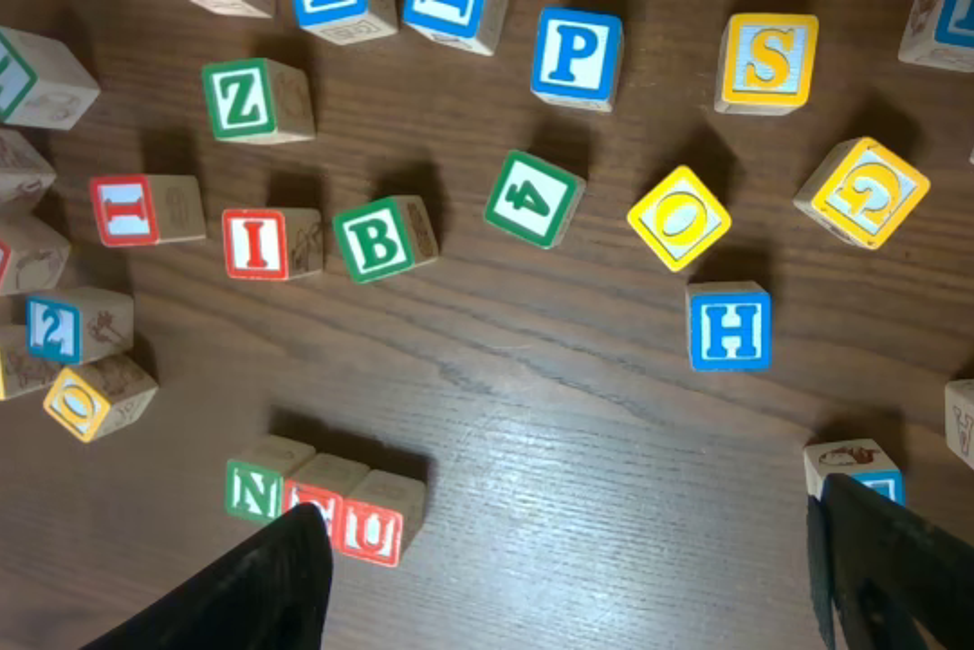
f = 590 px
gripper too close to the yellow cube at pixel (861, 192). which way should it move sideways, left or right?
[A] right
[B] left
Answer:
[B]
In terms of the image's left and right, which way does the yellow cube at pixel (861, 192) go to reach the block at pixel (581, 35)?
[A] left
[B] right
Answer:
[A]
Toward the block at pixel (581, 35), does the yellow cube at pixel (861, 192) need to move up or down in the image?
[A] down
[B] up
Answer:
[B]
